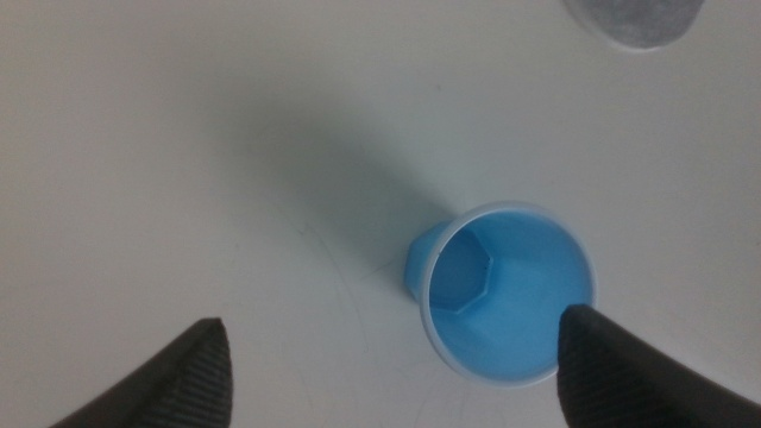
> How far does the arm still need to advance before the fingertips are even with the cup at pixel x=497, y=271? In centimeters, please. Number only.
14.8
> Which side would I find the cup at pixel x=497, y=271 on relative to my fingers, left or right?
right
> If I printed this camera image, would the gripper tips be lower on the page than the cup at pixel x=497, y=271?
yes
